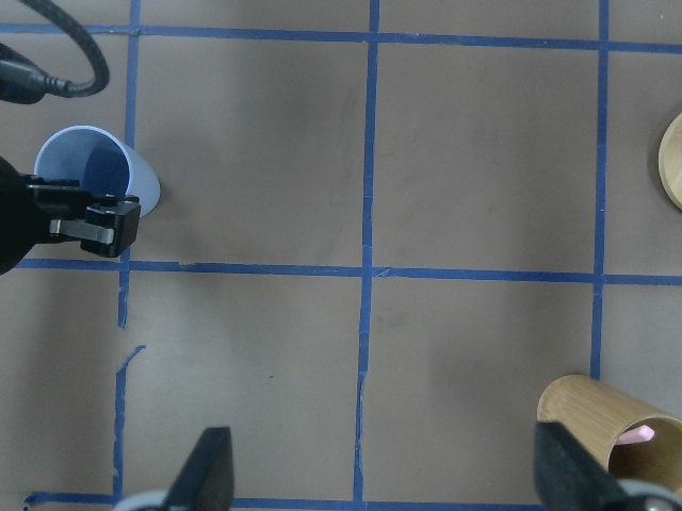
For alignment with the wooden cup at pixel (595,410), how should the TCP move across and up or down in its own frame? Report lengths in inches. 7.9 inches right, 3.8 inches down
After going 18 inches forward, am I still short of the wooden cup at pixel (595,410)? nope
